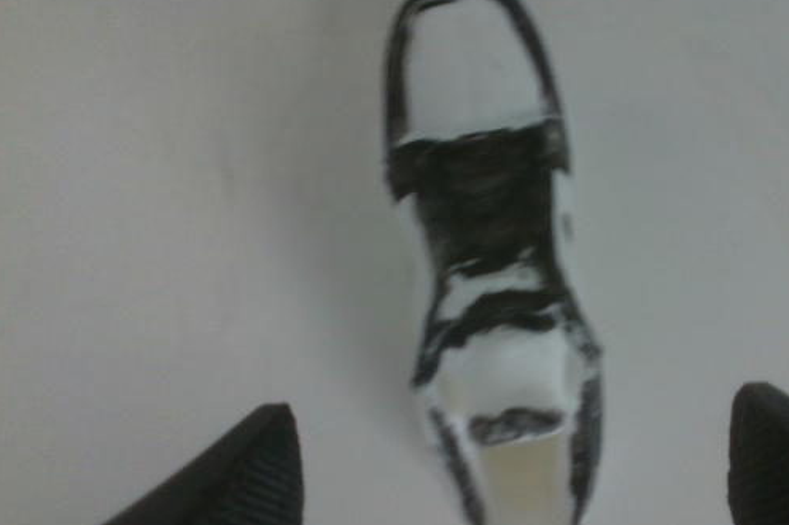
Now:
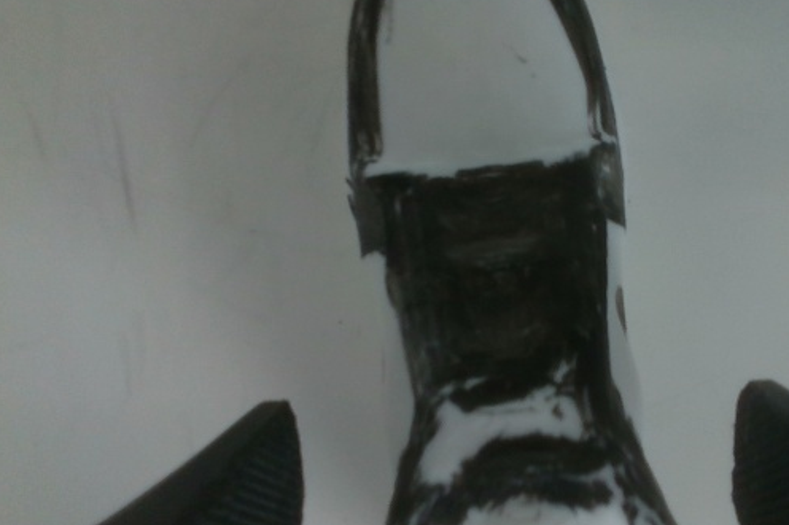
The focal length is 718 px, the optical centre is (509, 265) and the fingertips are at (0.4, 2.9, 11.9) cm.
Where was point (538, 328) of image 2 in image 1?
[511, 230]
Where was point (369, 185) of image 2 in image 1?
[401, 150]
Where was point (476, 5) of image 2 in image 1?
[467, 35]
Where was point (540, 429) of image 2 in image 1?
[512, 286]
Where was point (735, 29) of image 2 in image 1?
[646, 49]
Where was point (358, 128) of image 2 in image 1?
[392, 117]
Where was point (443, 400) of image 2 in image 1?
[451, 273]
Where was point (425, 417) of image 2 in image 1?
[440, 286]
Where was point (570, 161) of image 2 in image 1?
[528, 127]
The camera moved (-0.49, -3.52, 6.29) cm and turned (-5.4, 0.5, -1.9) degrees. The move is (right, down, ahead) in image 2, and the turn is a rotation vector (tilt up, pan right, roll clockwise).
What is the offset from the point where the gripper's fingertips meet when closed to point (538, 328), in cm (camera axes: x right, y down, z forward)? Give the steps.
Match in image 1: (511, 230)
Lens distortion: small
Corrected for the turn = (511, 230) rotated by (5.4, -0.5, 1.9) degrees = (507, 162)
Disparity in y = 162 − 328 = -166 px
Pixels from centre = 162 − 265 = -103 px
Depth = (focal length × move down − pixels from centre × move ahead) / disparity = (718 × (-3.52) − (-103) × 6.29) / (-166) = (-2527.36 − (-647.87)) / (-166) = -1879.49 / (-166) = 11.3 cm
Right of the camera = (x − centre x) × depth / focal length = (538 − 509) × 11.3 / 718 = 0.5 cm
Down from the camera = (y − centre y) × depth / focal length = (328 − 265) × 11.3 / 718 = 1.0 cm
From the fingertips = (right, down, depth) − fingertips = (0.5, 1.0, 11.3) − (0.4, 2.9, 11.9) = (0.1, -1.9, -0.6) cm
Would closing now pinch that exact spot? no
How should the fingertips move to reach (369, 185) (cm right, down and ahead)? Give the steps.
Match in image 1: (401, 150)
Lens distortion: small
Corrected for the turn = (401, 150) rotated by (5.4, -0.5, 1.9) degrees = (397, 75)
Disparity in y = 75 − 185 = -110 px
Pixels from centre = 75 − 265 = -190 px
Depth = (focal length × move down − pixels from centre × move ahead) / disparity = (718 × (-3.52) − (-190) × 6.29) / (-110) = (-2527.36 − (-1195.1)) / (-110) = -1332.26 / (-110) = 12.1 cm
Right of the camera = (x − centre x) × depth / focal length = (369 − 509) × 12.1 / 718 = -2.4 cm
Down from the camera = (y − centre y) × depth / focal length = (185 − 265) × 12.1 / 718 = -1.3 cm
From the fingertips = (right, down, depth) − fingertips = (-2.4, -1.3, 12.1) − (0.4, 2.9, 11.9) = (-2.8, -4.2, 0.2) cm
Would closing now pinch that exact spot? no
